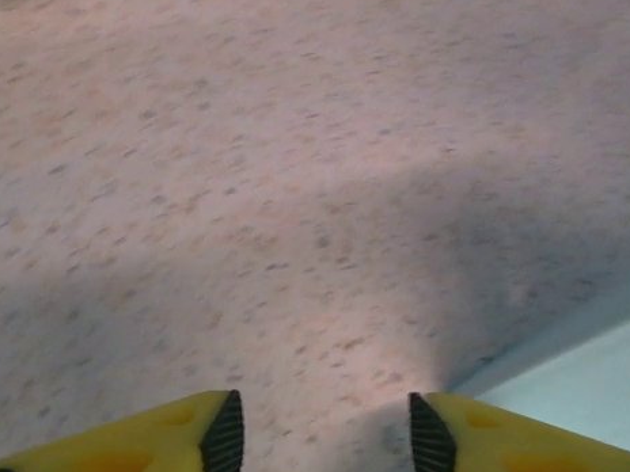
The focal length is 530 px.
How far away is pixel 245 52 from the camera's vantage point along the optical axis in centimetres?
23.0

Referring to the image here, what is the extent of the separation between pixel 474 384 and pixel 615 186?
13.6cm

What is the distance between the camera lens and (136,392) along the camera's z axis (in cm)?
15.8

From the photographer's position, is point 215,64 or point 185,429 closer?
point 185,429

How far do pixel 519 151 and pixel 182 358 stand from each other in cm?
17.3

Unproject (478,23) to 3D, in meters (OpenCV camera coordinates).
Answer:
(0.087, -0.114, 0.278)

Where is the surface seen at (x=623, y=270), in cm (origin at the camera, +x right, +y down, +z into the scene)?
(13.2, 1.5, 22.4)

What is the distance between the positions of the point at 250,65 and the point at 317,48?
3.5 centimetres

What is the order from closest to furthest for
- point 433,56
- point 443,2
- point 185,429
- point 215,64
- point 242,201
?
1. point 185,429
2. point 242,201
3. point 215,64
4. point 433,56
5. point 443,2

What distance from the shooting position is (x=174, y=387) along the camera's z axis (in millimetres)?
161

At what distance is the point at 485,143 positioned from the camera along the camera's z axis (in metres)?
0.238

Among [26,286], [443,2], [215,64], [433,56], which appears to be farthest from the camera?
[443,2]

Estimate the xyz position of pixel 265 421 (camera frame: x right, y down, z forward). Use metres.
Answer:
(-0.015, 0.057, 0.163)

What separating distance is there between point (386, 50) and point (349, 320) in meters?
0.138

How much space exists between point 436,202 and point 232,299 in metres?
0.093

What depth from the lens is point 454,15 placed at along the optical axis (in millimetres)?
276

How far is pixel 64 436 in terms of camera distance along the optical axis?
0.488 ft

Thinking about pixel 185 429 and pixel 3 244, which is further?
pixel 3 244

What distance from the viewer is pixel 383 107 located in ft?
0.768

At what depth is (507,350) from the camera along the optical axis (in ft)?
0.634

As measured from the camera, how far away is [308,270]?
0.189m

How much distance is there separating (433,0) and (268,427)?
23.1cm

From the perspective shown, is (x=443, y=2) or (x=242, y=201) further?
(x=443, y=2)
